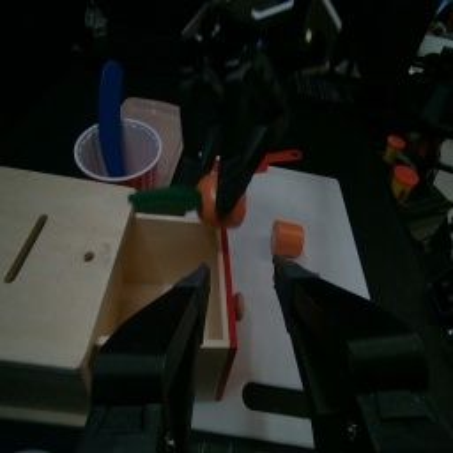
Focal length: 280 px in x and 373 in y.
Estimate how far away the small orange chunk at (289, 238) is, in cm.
33.6
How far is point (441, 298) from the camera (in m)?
0.33
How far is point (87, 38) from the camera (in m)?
0.61
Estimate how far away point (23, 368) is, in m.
0.17
